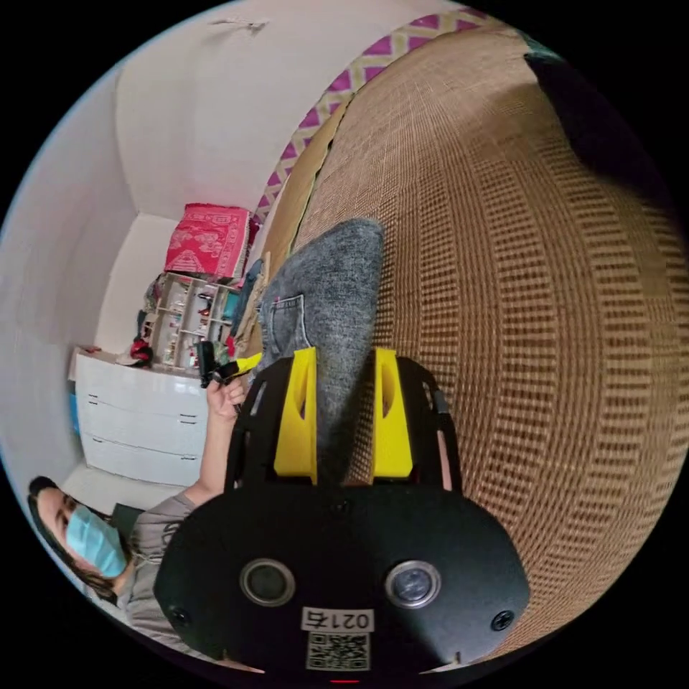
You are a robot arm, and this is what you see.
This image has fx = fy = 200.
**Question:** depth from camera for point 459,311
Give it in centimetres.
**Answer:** 15.8 cm

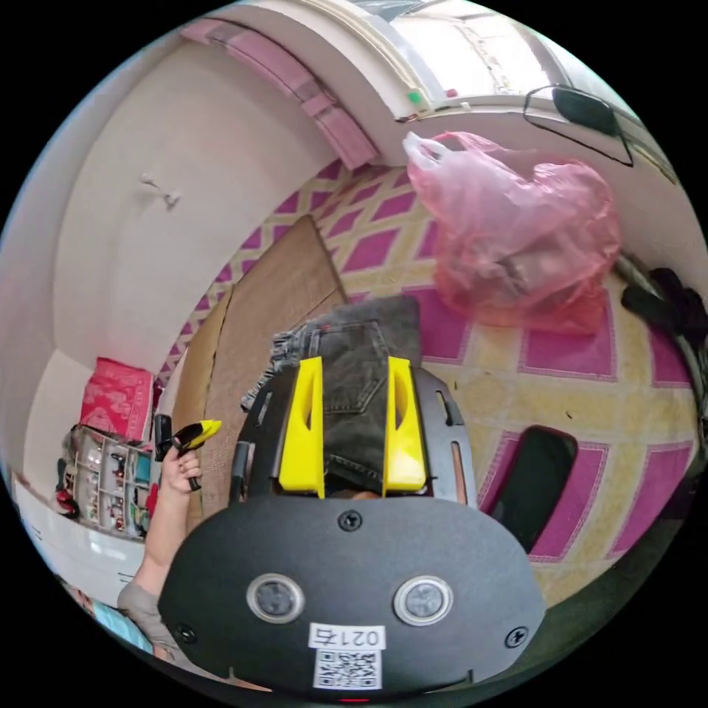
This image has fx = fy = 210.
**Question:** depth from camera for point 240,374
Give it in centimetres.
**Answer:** 80.8 cm

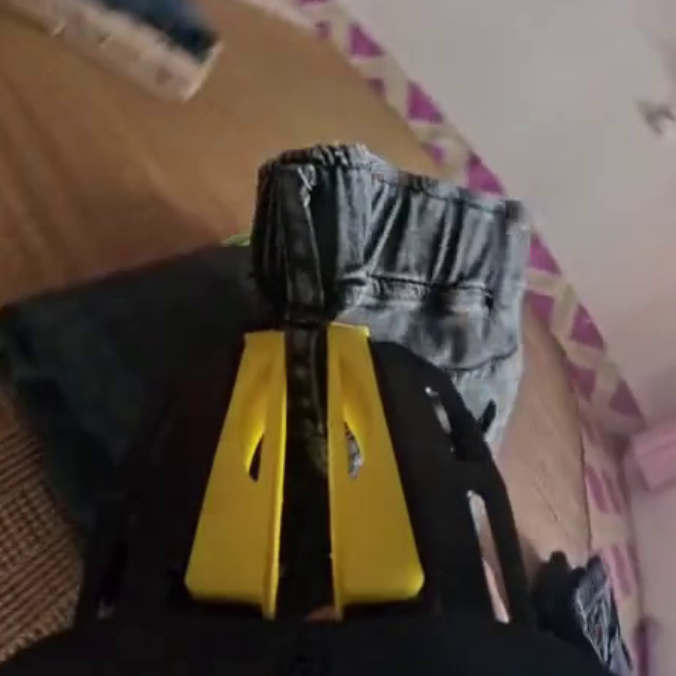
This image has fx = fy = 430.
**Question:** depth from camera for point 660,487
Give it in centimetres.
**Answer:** 144.4 cm

